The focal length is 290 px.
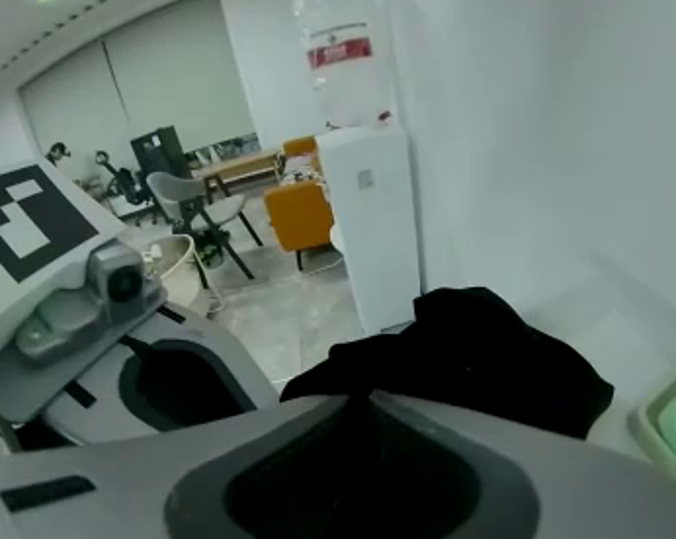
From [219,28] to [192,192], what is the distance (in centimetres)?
251.1

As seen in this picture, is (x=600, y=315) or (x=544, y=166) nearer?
(x=600, y=315)

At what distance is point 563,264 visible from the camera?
350 millimetres

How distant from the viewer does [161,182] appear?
70.54 inches

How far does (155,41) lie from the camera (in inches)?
108.75

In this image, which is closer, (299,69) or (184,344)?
(184,344)

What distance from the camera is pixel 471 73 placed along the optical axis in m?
0.439

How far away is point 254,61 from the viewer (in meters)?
2.866

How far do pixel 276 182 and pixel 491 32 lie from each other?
317.4 cm

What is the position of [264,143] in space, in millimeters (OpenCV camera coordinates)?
(-922, -1538, 3403)

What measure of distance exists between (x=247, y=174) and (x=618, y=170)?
11.829 feet

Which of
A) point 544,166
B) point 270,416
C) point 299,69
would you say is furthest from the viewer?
point 299,69

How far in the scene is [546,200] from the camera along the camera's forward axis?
1.166ft

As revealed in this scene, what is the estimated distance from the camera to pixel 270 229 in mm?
2443

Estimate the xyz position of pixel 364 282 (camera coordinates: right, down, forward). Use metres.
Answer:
(0.107, 0.053, 1.194)

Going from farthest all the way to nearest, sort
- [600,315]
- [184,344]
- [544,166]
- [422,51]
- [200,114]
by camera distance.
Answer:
[200,114]
[422,51]
[544,166]
[600,315]
[184,344]

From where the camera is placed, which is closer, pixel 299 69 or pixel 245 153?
pixel 299 69

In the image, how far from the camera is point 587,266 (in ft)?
0.990

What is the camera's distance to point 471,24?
38.1cm

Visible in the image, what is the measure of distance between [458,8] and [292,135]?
325.9cm

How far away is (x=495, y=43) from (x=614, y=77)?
0.230m

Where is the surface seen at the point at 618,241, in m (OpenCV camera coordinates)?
(0.311, -0.026, 0.246)

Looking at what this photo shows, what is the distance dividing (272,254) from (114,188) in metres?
3.433
